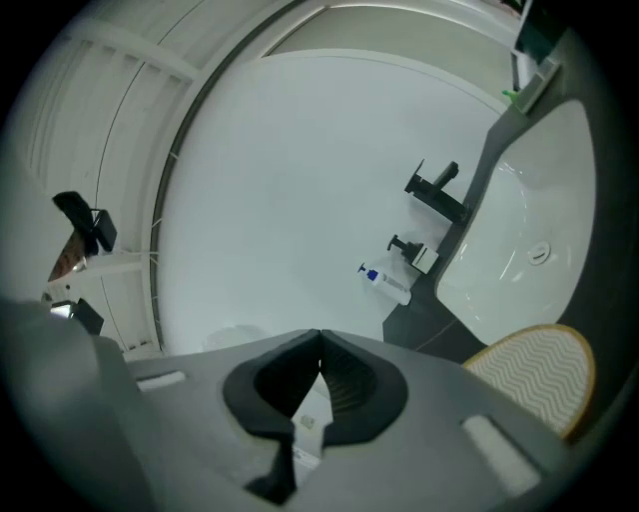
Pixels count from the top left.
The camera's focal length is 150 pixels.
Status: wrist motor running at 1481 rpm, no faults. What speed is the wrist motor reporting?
The wrist motor is reporting 1481 rpm.
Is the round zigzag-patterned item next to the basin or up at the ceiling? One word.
Basin
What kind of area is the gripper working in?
A washroom-style sink area
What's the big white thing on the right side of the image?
It's a white sink basin with a drain.
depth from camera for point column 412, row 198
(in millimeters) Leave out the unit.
399
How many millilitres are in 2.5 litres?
2500 ml
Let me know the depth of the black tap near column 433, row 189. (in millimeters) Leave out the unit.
306
